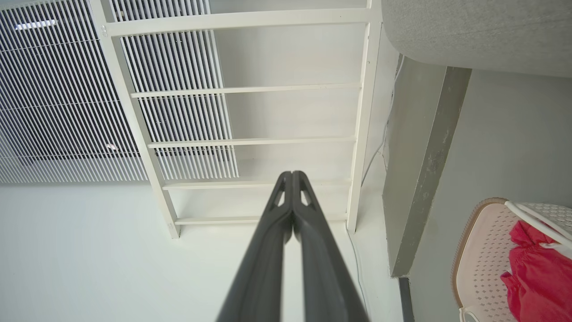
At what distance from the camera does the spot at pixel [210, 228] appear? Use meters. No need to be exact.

About 1.04 m from the camera.

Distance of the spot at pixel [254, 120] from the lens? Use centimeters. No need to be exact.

I'd say 105 cm.

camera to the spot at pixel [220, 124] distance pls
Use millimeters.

Approximately 844 mm.

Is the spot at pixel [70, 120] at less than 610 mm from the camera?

no

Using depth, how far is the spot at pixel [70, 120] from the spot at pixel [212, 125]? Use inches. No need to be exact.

I'd say 28 in.

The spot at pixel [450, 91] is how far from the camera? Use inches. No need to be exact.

Roughly 23 in.

